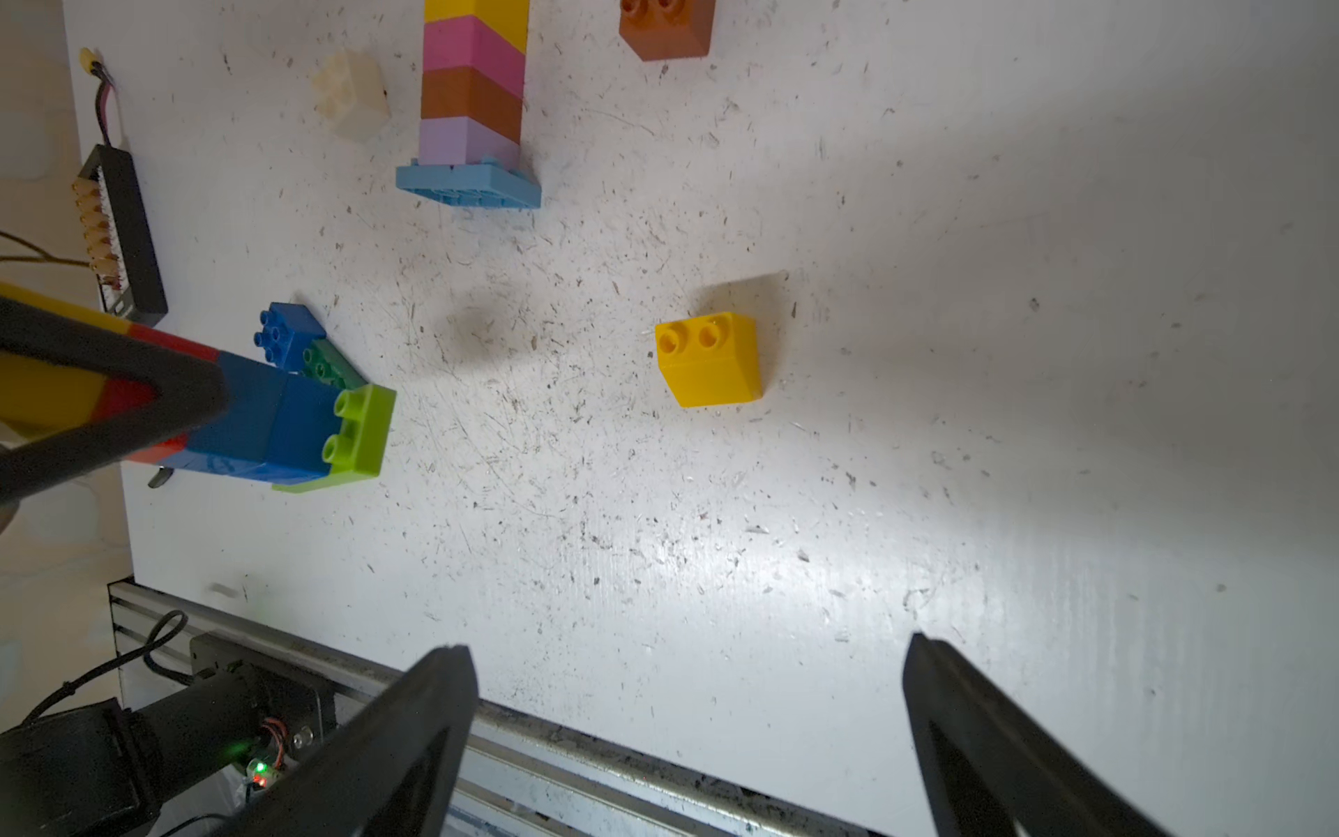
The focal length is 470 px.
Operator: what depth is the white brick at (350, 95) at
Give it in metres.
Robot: It's about 0.265 metres away.
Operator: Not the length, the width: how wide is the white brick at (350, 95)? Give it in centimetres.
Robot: Probably around 4.0 centimetres.
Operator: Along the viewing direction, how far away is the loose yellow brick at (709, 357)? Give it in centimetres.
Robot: 17.1 centimetres from the camera.
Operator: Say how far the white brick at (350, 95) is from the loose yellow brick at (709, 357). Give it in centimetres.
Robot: I'd say 26.3 centimetres.
